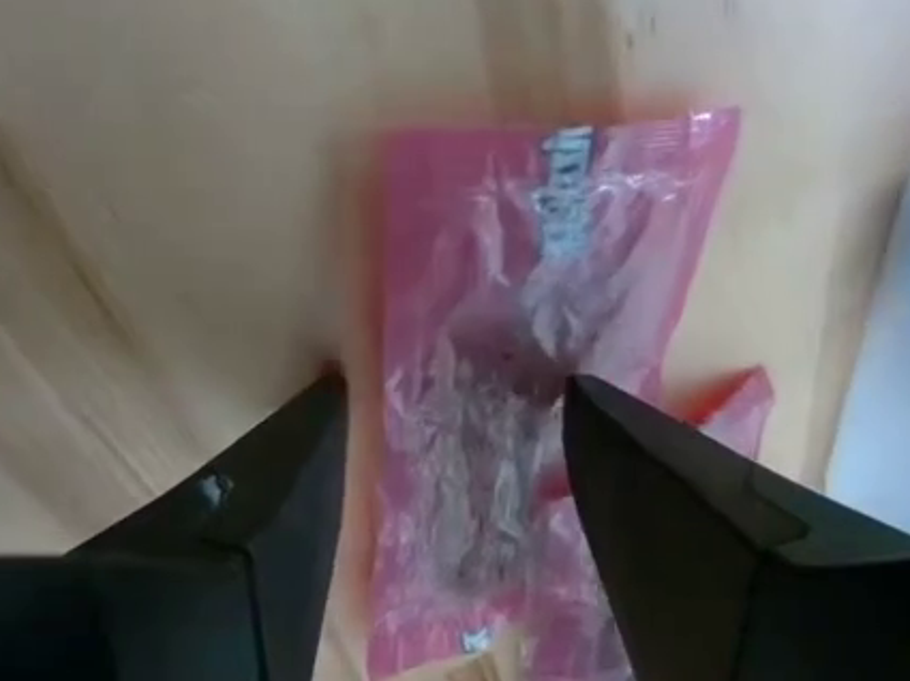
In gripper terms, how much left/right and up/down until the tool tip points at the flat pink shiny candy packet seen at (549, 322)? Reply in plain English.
1.2 centimeters right and 1.4 centimeters up should do it.

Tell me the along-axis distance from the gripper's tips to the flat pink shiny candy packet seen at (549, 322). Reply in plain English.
Still 0.6 centimeters.

